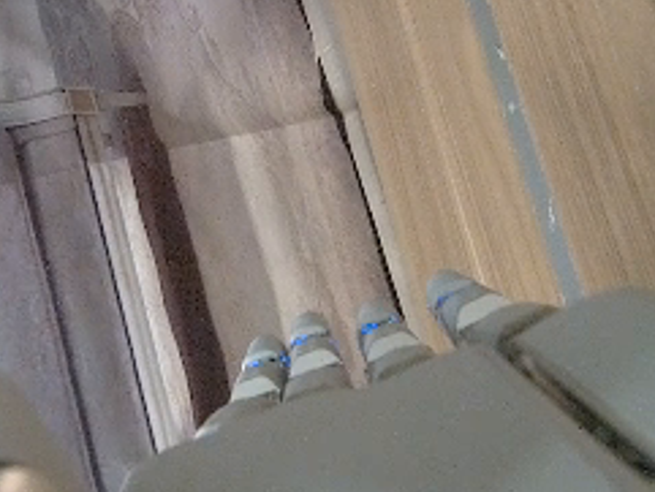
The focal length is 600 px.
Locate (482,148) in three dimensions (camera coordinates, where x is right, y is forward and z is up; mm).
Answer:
(78, 347, 48)

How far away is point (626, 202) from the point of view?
9.57 inches

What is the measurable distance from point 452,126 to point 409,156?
0.088m

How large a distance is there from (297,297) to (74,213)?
19.3 centimetres

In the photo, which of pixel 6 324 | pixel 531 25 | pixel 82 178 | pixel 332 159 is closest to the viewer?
pixel 531 25

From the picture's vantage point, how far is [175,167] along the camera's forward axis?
1.614 ft

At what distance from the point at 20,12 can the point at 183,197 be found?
228mm

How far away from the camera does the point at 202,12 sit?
559mm

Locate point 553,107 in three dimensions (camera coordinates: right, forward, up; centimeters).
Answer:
(8.8, 27.2, 5.2)

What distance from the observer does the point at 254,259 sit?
19.68 inches

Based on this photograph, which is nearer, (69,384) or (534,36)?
(534,36)

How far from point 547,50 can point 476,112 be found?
78mm

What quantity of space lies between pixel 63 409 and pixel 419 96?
327 millimetres

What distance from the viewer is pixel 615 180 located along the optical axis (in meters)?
0.246

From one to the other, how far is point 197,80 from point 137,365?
0.243m

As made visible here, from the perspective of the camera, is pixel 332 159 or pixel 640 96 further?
pixel 332 159

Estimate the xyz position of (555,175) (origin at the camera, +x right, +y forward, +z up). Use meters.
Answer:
(0.092, 0.283, 0.027)

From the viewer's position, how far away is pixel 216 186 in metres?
0.502

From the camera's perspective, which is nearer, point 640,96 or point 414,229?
point 640,96

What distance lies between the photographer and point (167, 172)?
487 millimetres

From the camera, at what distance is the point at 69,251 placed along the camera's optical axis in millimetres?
443

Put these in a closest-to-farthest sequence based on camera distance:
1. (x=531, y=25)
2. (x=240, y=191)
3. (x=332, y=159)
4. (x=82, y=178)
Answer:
(x=531, y=25) < (x=82, y=178) < (x=240, y=191) < (x=332, y=159)

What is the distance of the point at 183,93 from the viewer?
53.1cm
